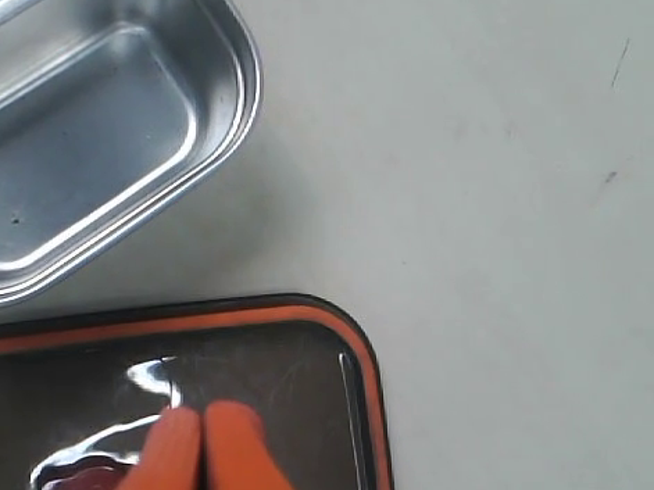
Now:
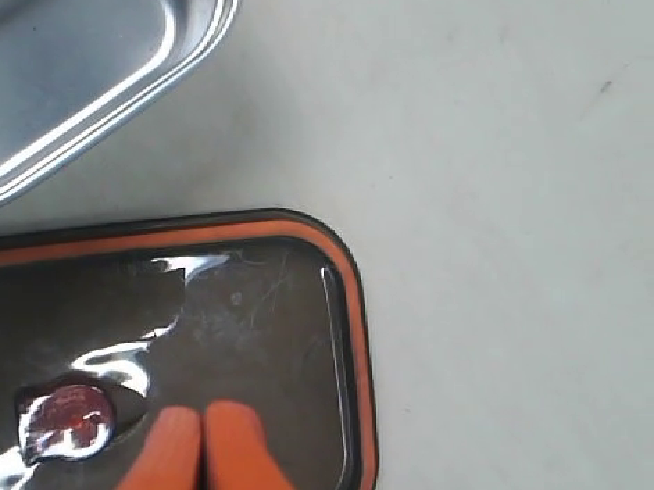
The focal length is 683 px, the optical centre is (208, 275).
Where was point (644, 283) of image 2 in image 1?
out of view
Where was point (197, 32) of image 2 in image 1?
[219, 132]
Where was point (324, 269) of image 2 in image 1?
[342, 355]
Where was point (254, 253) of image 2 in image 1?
[273, 336]
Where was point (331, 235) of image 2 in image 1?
[347, 319]
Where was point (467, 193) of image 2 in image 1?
[479, 278]
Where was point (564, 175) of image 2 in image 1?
[574, 261]
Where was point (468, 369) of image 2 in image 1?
[487, 453]
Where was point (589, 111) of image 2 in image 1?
[596, 200]
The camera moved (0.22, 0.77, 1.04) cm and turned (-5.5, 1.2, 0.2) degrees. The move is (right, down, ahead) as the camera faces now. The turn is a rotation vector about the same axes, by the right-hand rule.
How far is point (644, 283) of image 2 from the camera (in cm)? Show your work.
Same point in image 1: out of view, so can't triangulate
Depth ≈ 34.2 cm
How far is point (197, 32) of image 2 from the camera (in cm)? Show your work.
Same point in image 1: (219, 132)
Lens distortion: small
Corrected for the turn = (219, 132) rotated by (5.5, -1.2, -0.2) degrees = (204, 62)
Disparity in y = 62 - 32 = 30 px
Pixels from centre = 62 - 275 = -213 px
Depth = (focal length * move down - pixels from centre * move ahead) / disparity = (683 * 0.77 - (-213) * 1.04) / 30 = (525.91 - (-221.52)) / 30 = 747.43 / 30 = 24.9 cm
